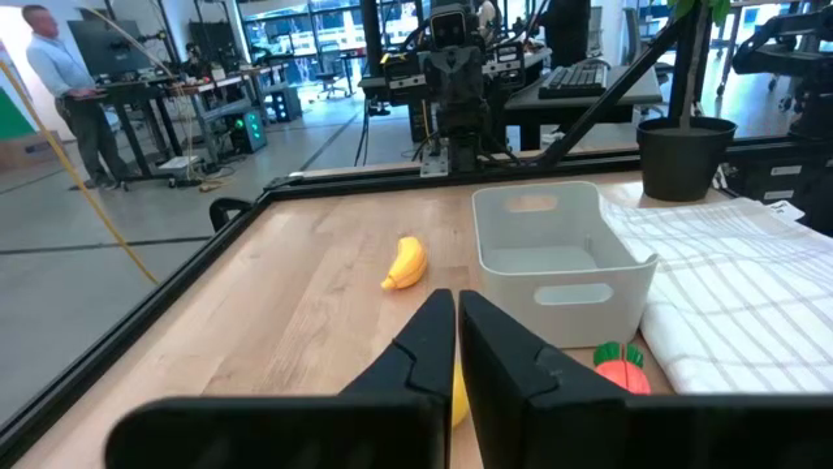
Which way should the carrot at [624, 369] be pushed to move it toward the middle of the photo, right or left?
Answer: left
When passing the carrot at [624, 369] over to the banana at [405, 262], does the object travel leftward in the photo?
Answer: yes
